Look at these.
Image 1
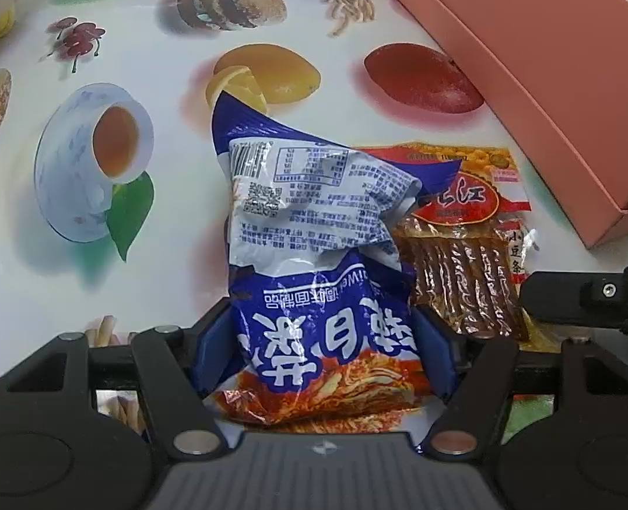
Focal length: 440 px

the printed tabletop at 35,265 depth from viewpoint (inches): 6.5
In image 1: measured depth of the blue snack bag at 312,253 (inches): 5.6
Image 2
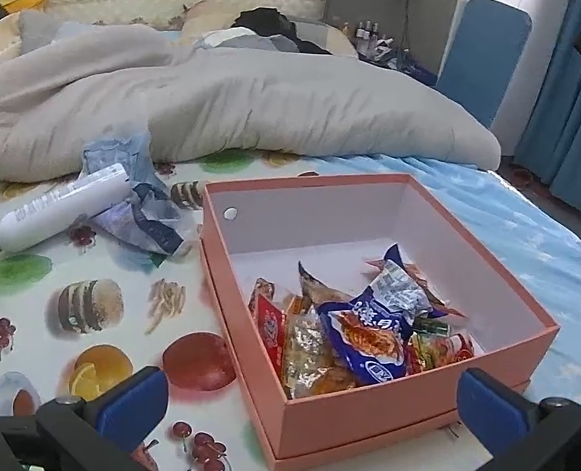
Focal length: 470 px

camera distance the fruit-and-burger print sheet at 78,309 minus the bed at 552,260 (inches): -8.6
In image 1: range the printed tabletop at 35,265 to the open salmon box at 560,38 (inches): 11.4
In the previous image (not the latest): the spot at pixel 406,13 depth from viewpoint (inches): 13.0
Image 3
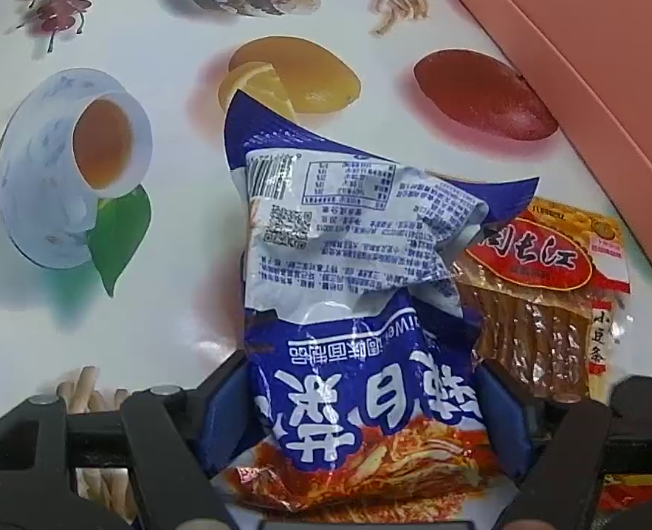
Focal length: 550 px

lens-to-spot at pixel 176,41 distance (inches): 10.4
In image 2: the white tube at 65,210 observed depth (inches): 23.9
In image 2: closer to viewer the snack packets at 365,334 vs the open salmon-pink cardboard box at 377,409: open salmon-pink cardboard box
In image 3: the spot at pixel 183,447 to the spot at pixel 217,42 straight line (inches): 9.4
